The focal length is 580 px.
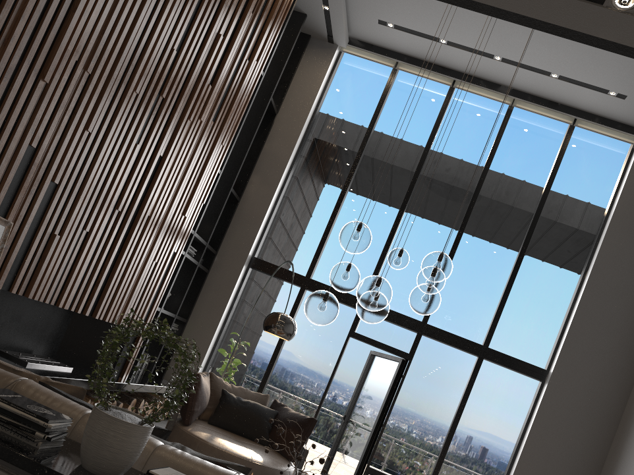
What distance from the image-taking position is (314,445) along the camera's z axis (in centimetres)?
383

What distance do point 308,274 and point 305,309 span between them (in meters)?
4.23

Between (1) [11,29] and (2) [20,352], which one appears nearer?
(1) [11,29]

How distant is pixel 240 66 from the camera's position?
6.53 meters

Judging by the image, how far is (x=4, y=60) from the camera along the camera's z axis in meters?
3.49

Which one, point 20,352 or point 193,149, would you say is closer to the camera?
point 20,352

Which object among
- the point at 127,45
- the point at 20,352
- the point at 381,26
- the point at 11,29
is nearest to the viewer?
the point at 11,29

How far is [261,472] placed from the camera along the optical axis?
495 cm

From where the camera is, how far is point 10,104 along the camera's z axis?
11.9 feet

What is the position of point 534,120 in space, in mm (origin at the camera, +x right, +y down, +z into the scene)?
(3020, -1586, 8404)

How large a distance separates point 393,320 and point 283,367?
1.65 m

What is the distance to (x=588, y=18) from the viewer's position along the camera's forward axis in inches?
77.2

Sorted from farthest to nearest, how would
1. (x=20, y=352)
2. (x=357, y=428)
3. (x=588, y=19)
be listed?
(x=357, y=428) → (x=20, y=352) → (x=588, y=19)

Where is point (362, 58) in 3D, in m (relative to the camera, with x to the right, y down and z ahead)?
(0.65, -2.52, 8.80)

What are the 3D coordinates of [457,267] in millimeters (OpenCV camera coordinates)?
(1914, 409, 7942)

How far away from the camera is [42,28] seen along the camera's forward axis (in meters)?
3.71

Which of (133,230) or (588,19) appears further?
(133,230)

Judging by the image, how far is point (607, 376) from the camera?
7.06 metres

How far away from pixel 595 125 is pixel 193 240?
18.3 ft

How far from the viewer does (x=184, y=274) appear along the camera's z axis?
7.55 meters

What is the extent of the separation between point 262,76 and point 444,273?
4.50 metres

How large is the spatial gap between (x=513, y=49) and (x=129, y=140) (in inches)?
198

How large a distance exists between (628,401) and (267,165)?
565cm
